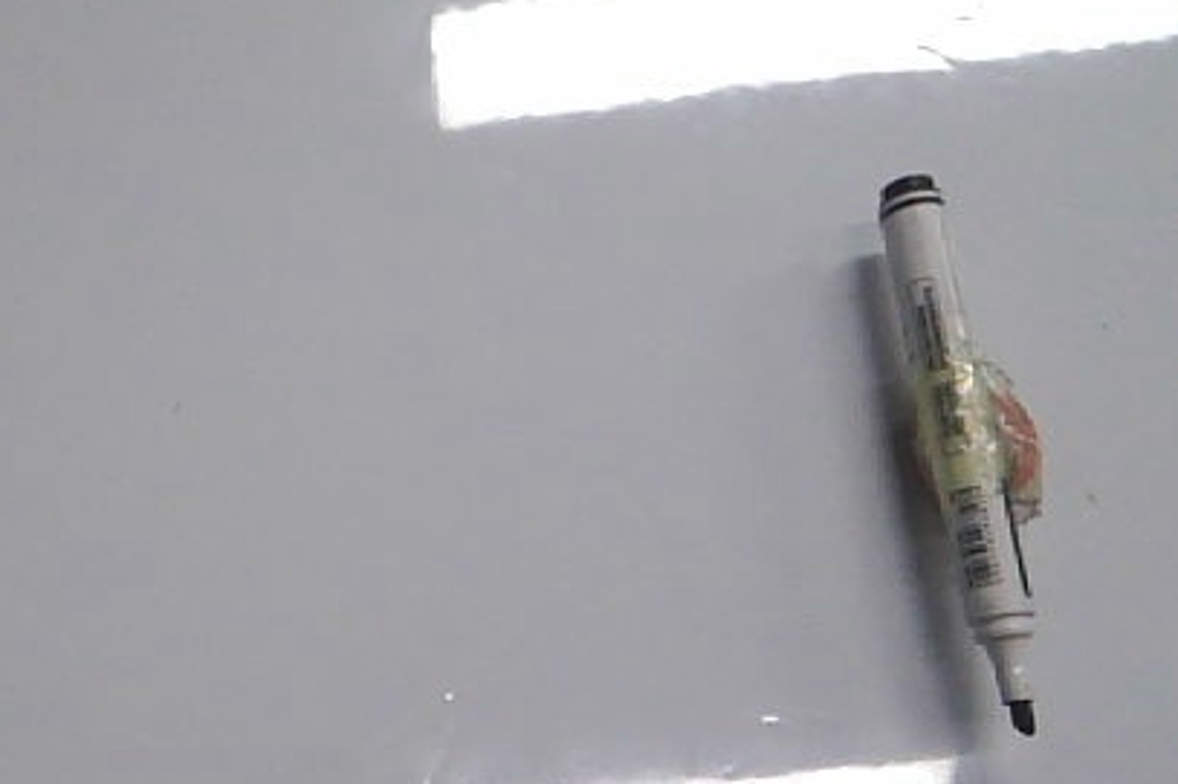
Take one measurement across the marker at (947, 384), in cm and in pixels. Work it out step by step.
Physical size ≈ 13.7 cm
Edge pixels: (895, 179), (1035, 725)
Apparent size = √((1035 - 895)² + (725 - 179)²) = 564 px
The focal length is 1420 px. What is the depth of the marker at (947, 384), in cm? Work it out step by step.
Depth = focal length × physical size / apparent size = 1420 × 13.7 / 564 = 34.5 cm
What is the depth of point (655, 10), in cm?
39.9
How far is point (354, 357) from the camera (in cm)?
37.2
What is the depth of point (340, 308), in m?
0.376
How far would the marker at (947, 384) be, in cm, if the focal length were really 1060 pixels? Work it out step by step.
Depth = focal length × physical size / apparent size = 1060 × 13.7 / 564 = 25.7 cm
